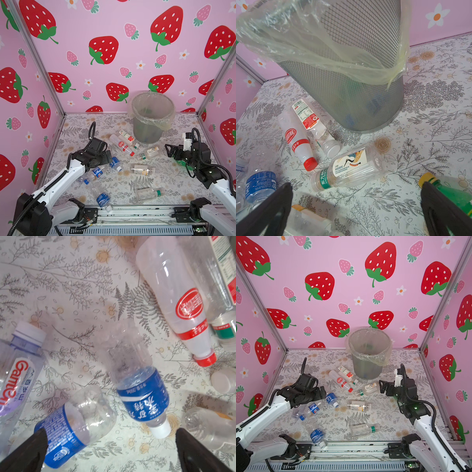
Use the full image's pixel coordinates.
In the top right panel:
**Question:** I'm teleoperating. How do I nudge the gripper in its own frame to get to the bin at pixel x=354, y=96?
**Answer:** 0.1 in left; 0.4 in up; 6.3 in forward

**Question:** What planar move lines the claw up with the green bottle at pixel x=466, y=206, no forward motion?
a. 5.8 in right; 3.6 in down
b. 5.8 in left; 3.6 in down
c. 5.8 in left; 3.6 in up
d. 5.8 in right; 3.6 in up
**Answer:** a.

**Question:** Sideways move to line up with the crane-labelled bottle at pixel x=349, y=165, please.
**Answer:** 0.4 in left

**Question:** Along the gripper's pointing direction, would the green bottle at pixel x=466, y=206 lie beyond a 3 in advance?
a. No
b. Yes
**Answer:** a.

